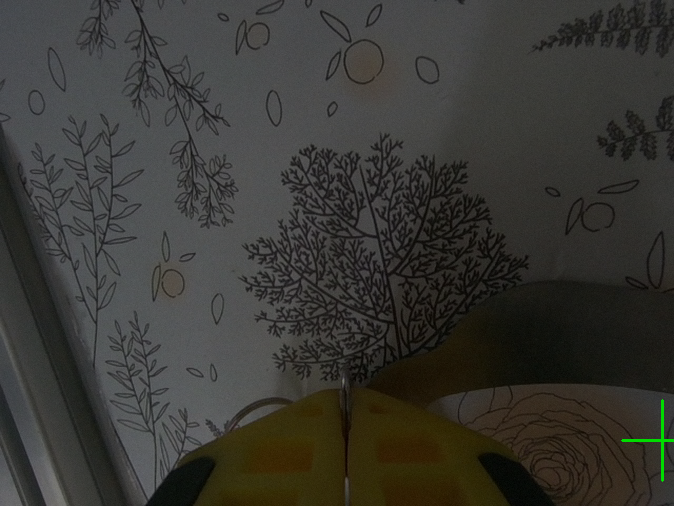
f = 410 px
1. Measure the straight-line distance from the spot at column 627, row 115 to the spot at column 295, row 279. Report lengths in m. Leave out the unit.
0.076
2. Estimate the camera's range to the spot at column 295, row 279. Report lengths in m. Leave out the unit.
0.099
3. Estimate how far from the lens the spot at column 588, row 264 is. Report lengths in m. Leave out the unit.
0.082
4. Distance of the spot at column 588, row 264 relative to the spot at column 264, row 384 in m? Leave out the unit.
0.079
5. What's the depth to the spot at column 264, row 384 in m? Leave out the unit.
0.105
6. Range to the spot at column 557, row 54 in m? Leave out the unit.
0.079
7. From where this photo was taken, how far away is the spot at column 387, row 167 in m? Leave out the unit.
0.090
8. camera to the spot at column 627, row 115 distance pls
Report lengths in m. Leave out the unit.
0.077
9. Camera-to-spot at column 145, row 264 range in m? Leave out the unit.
0.109
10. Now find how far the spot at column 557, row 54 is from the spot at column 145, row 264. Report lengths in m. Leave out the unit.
0.107
